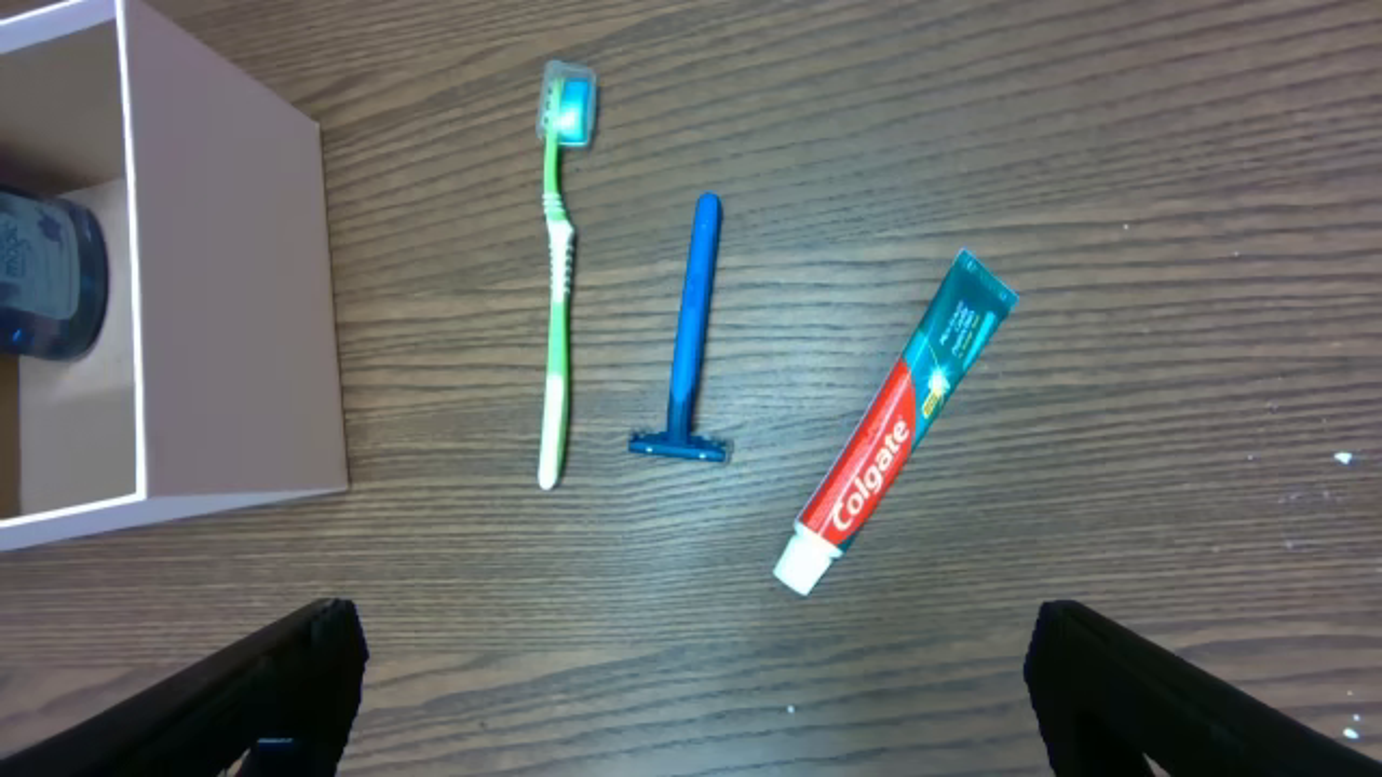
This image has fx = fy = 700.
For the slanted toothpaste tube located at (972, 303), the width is 0.9 in.
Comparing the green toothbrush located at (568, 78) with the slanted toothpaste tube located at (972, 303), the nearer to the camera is the slanted toothpaste tube.
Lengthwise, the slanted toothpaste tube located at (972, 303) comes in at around 5.7 in.
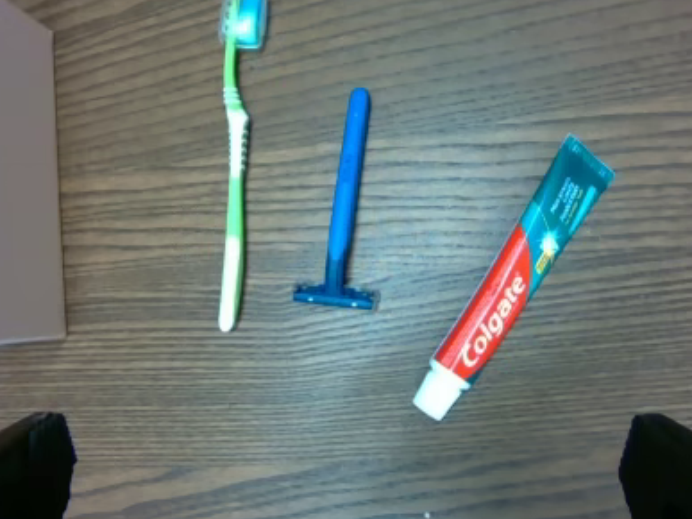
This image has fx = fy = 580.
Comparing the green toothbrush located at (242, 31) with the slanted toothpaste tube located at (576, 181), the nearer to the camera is the slanted toothpaste tube.
